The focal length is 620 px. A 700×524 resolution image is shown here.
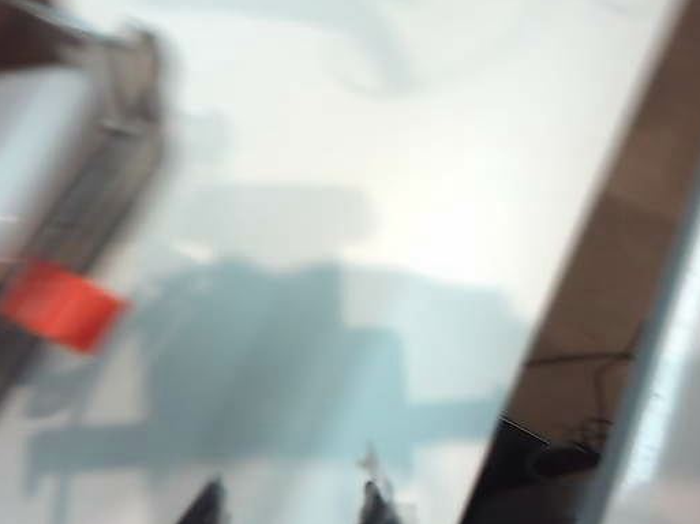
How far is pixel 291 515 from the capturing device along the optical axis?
0.815 ft

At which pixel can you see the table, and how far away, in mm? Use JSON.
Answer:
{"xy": [385, 134], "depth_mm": 315}

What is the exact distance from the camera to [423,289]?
289 mm

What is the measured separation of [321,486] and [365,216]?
0.124 metres

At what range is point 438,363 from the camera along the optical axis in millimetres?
278

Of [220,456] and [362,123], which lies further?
[362,123]

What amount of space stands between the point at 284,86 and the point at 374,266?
0.106m

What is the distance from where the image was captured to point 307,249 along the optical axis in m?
0.288

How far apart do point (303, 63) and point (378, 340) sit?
0.495 feet

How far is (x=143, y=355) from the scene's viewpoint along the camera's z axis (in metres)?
0.261

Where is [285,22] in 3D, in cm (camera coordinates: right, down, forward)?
(-3.4, -12.8, 33.1)

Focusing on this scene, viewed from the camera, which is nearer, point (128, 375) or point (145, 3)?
point (128, 375)

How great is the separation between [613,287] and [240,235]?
0.870m

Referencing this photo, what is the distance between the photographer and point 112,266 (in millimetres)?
273

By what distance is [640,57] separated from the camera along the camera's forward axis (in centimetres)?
35.6

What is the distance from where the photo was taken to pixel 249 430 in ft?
0.843

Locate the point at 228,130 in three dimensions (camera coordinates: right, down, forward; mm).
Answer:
(-59, -65, 304)
